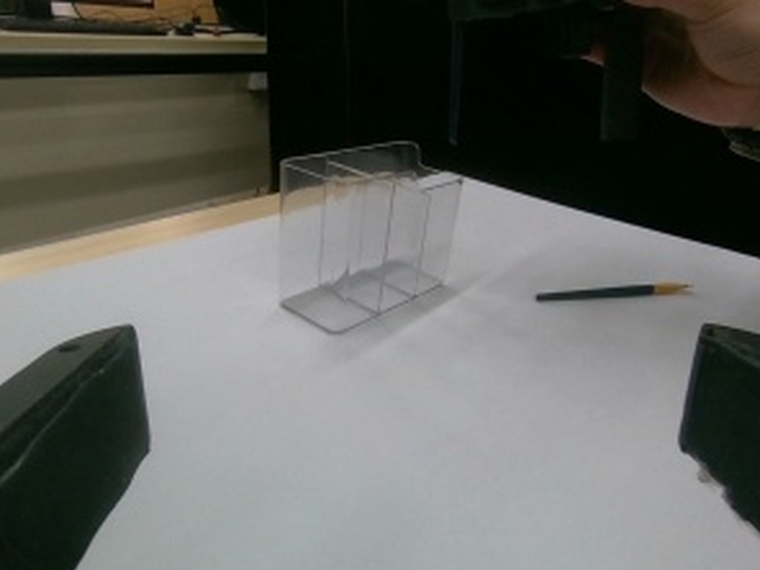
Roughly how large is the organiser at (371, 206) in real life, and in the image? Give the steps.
Physical size ≈ 12.2 cm
Edges: (371, 147), (371, 317)
Apparent size = 317 - 147 = 170 px
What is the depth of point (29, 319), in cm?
34.6
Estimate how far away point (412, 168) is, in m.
0.422
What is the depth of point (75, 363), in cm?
7.2
